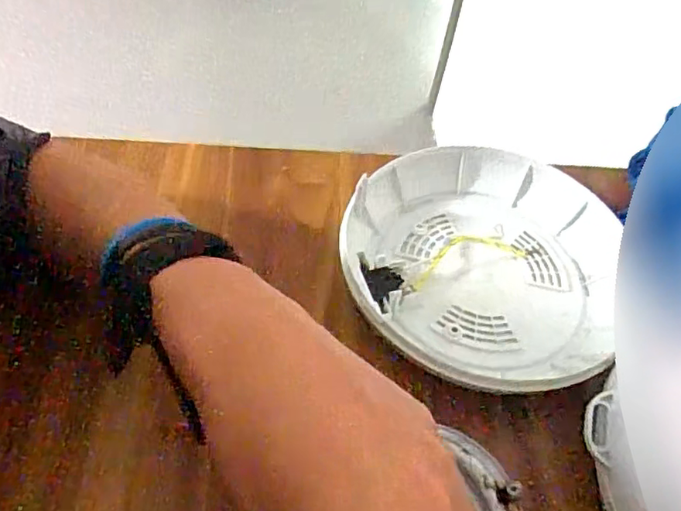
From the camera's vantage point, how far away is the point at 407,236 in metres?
0.437

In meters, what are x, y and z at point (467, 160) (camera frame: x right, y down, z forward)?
(0.101, -0.075, 0.459)

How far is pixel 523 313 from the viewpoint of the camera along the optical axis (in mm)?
406

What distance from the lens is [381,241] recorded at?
0.437m

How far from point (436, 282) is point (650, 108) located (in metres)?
0.379

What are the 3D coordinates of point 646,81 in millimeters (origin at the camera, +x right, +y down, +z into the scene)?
(317, -180, 604)

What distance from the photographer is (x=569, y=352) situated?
387mm

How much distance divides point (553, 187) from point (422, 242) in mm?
118

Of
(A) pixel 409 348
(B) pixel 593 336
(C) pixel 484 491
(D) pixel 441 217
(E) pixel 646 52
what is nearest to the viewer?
(C) pixel 484 491

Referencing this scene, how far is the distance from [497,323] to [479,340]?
20mm

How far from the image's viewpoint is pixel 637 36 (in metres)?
0.548

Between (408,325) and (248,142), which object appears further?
(248,142)

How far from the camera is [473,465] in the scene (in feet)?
1.029

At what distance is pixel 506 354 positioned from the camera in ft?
1.265

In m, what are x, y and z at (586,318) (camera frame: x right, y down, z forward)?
(0.171, 0.044, 0.405)

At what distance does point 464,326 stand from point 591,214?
14.2 centimetres

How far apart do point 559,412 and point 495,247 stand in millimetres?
130

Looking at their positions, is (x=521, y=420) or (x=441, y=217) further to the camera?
(x=441, y=217)

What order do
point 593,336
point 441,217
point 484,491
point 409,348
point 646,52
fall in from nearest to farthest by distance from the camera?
point 484,491, point 409,348, point 593,336, point 441,217, point 646,52

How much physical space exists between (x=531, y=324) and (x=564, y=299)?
35 mm

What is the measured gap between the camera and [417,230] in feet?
1.444

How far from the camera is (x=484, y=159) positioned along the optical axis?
1.510 ft
